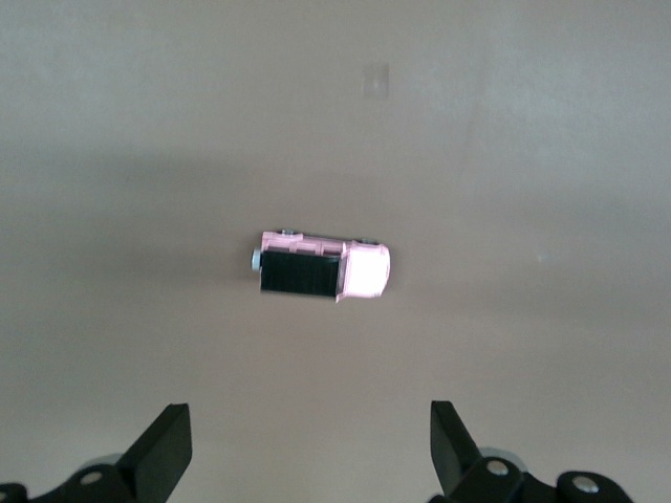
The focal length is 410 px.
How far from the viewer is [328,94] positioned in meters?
0.367

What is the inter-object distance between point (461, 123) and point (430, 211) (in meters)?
0.087

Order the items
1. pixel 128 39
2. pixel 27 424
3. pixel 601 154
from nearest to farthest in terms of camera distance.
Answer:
pixel 128 39, pixel 601 154, pixel 27 424

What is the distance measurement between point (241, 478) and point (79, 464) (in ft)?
0.643

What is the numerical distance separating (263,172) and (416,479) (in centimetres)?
41.8

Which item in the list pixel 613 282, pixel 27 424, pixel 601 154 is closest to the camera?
pixel 601 154

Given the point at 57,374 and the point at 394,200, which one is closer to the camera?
the point at 394,200

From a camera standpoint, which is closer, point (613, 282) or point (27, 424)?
point (613, 282)

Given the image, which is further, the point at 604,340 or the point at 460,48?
the point at 604,340

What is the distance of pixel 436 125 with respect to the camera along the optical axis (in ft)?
1.236

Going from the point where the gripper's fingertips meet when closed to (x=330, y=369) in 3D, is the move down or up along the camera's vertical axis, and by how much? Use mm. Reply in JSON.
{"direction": "down", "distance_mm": 65}

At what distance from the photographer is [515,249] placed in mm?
416

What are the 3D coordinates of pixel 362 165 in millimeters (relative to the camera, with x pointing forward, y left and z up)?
(387, -22, 87)

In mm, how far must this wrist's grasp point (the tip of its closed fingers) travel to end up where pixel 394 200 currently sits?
270

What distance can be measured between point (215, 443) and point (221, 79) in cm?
40.6

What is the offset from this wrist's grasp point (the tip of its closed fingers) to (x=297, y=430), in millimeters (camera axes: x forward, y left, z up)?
(317, 39, -145)

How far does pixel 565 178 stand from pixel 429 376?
9.97 inches

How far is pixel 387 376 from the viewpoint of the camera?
461 mm

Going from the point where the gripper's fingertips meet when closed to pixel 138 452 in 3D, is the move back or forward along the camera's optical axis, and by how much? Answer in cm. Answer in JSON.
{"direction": "back", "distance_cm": 4.8}

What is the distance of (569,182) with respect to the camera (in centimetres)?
39.6

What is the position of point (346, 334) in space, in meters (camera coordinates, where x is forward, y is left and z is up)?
(0.444, -0.008, -0.086)

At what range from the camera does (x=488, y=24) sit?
0.351 meters

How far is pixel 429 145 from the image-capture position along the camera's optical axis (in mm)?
382

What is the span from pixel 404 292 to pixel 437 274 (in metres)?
0.040

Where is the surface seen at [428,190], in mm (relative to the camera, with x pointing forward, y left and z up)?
(396, -87, 64)

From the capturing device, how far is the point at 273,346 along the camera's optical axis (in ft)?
1.464

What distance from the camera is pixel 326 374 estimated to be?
0.459 m
